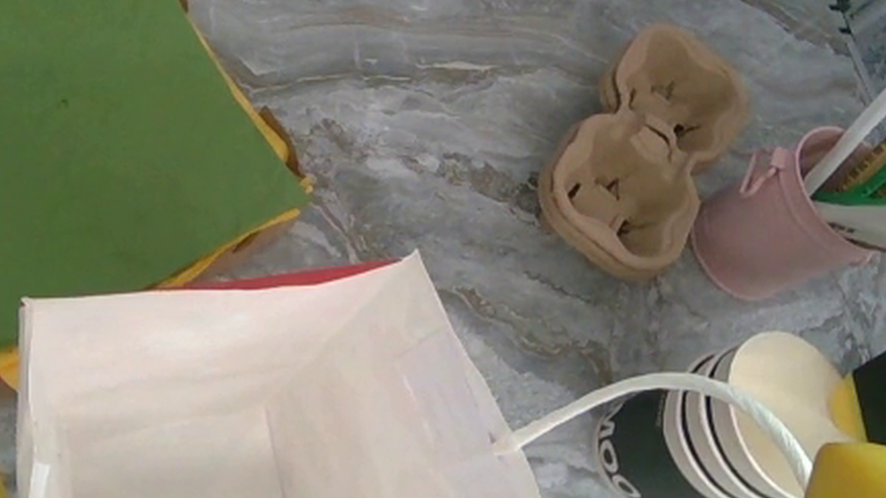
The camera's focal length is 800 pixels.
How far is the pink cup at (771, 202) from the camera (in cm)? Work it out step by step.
Actual size ≈ 9.7 cm
Opposite edges: (754, 156), (801, 282)
Size in the image = √((801 − 754)² + (282 − 156)²) = 134 px
Distance from the camera = focal length × actual size ÷ size in the image = 800 × 9.7 ÷ 134 = 57.9 cm
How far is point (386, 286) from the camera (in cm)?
25.3
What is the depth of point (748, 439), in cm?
40.0
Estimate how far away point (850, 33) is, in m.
0.86
